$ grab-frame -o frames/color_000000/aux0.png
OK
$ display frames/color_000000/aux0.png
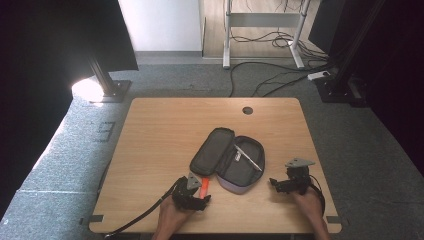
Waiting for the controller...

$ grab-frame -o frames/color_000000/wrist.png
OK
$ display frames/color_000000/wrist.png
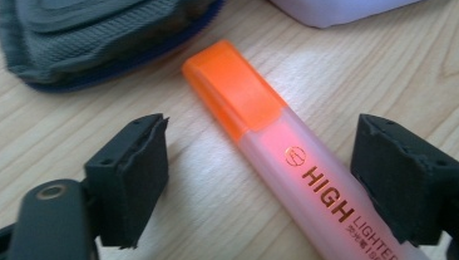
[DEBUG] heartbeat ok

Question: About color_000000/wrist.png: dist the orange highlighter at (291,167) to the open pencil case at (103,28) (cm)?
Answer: 8.8 centimeters

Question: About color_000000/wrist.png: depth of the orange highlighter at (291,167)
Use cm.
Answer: 9.1 centimeters

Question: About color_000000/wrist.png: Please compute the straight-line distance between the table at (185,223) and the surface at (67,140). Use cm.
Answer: 5.9 centimeters

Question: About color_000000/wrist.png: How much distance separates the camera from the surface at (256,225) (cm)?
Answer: 9.5 centimeters

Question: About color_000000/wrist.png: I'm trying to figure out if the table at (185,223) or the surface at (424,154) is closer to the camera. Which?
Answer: The surface at (424,154)

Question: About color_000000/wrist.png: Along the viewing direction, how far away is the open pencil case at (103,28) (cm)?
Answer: 10.8 centimeters

